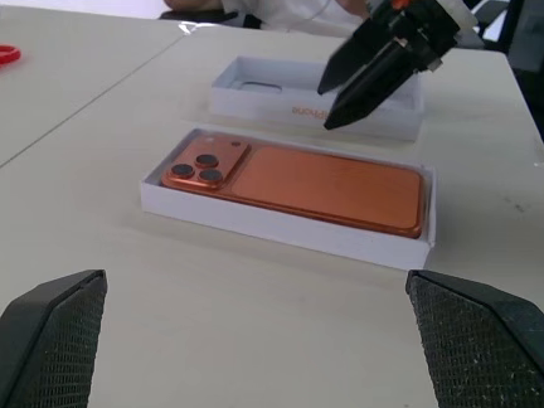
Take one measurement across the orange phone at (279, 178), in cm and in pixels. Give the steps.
Physical span ~ 15.7 cm
Edges: (175, 159), (423, 205)
Apparent span = sqrt((423 - 175)**2 + (205 - 159)**2) = 252 px
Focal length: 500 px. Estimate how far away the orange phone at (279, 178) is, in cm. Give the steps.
Distance = focal length * physical span / apparent span = 500 * 15.7 / 252 = 31.2 cm
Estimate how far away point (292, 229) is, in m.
0.291
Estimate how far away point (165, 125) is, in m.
0.433
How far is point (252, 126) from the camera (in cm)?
43.1
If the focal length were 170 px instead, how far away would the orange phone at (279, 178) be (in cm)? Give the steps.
Distance = focal length * physical span / apparent span = 170 * 15.7 / 252 = 10.6 cm
